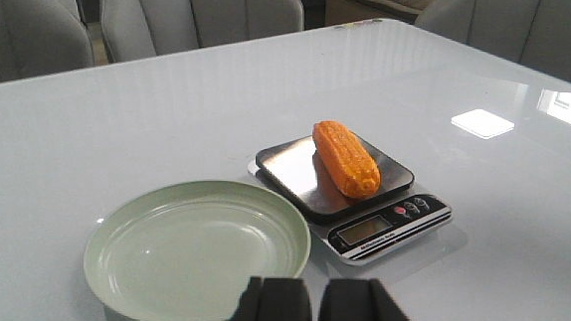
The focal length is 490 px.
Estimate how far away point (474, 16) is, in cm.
112.4
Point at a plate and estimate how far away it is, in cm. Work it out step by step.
Pixel: (172, 259)
Edge pixels: (90, 287), (303, 219)
Size in pixels = sqrt((303 - 90)^2 + (287 - 219)^2) = 224 px
Real size ≈ 19.3 cm
Distance = focal length * real size / size in pixels = 490 * 19.3 / 224 = 42.2 cm
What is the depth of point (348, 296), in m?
0.104
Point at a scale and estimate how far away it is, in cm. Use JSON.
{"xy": [362, 230], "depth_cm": 47.3}
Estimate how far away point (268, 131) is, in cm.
68.0
